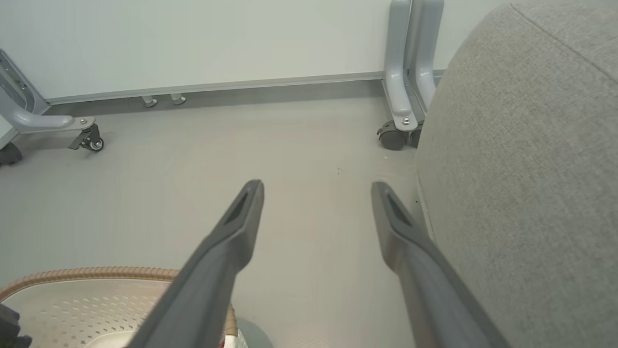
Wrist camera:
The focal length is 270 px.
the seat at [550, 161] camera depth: 148 mm
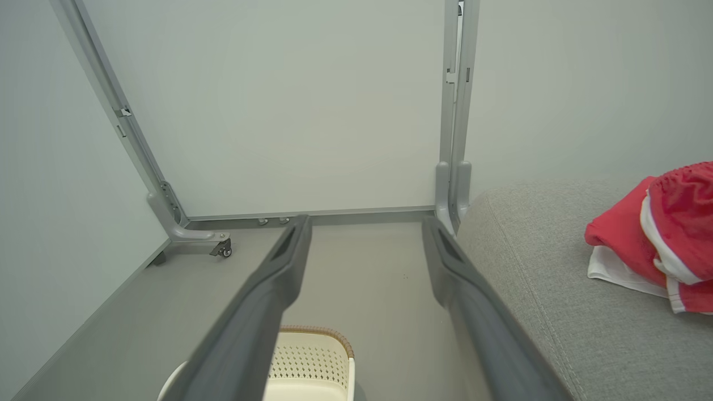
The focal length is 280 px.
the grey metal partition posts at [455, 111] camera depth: 786 mm
